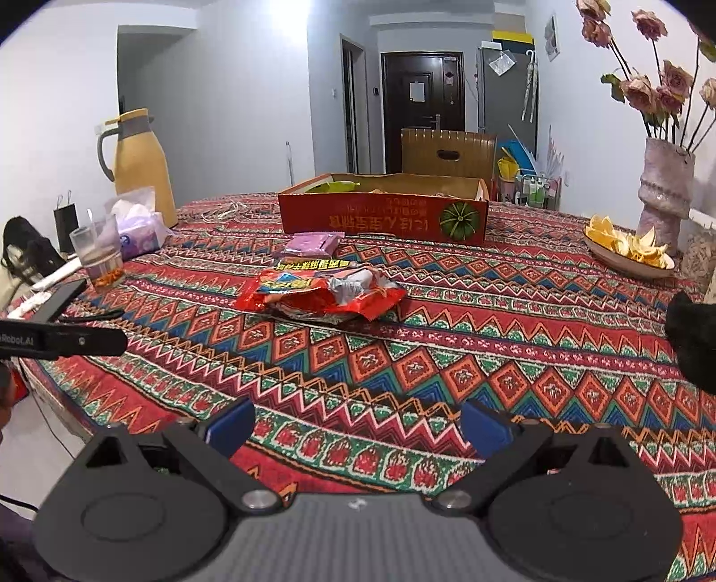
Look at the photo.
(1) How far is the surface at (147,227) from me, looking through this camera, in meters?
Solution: Roughly 0.504 meters.
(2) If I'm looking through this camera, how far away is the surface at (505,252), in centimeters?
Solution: It's 43.3 centimeters away.
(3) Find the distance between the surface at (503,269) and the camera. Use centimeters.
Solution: Depth: 38.3 centimeters.
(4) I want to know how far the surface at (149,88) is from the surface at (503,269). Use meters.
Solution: My estimate is 4.464 meters.
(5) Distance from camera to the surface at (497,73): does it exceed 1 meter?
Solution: Yes
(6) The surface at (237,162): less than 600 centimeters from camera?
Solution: Yes
